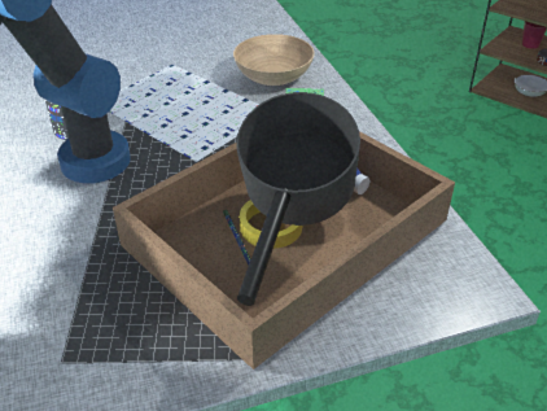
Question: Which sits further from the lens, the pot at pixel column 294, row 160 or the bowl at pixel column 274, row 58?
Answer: The bowl sits farther back.

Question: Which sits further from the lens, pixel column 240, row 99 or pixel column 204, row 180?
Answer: Pixel column 240, row 99 sits farther back.

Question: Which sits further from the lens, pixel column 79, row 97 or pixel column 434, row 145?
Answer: Pixel column 434, row 145 sits farther back.

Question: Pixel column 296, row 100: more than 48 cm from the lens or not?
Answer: Yes.

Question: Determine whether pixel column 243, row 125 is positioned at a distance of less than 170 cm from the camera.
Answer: Yes.

